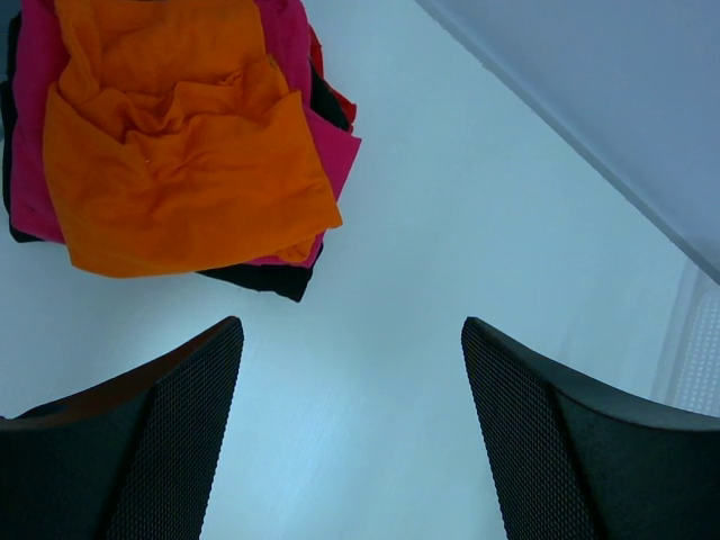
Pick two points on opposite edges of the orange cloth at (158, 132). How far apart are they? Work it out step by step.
Actual size ~ 17.8 cm
Edges: (45, 142), (305, 120)
Size in the image = sqrt((305 - 45)**2 + (142 - 120)**2) = 261 px
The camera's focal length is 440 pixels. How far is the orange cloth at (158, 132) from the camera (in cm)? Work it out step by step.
Distance from the camera = focal length * actual size / size in the image = 440 * 17.8 / 261 = 30.0 cm
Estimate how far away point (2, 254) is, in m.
0.365
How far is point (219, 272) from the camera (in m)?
0.414
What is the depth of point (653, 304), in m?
0.725
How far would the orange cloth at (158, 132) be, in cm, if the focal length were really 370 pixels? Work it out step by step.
Distance from the camera = focal length * actual size / size in the image = 370 * 17.8 / 261 = 25.2 cm
